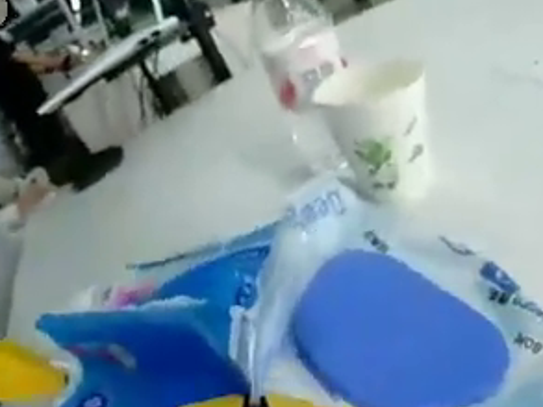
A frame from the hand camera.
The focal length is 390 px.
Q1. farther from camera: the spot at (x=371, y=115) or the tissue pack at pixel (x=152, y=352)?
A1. the spot at (x=371, y=115)

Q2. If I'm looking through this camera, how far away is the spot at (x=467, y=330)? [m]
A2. 0.149 meters

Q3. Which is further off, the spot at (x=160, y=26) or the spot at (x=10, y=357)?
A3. the spot at (x=160, y=26)

